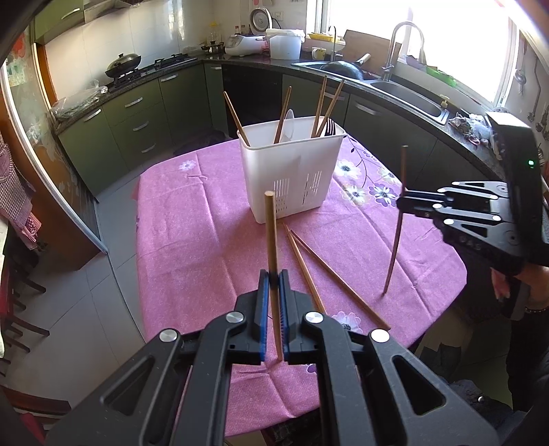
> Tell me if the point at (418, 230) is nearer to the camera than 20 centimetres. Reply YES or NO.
NO.
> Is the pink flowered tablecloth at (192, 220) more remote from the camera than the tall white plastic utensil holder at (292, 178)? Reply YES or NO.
YES.
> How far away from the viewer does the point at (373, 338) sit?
6.2 centimetres.
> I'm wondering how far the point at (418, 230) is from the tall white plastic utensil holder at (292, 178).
29.0 centimetres.
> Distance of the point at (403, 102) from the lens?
62.0 centimetres.
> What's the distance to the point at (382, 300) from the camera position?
28.1 centimetres.
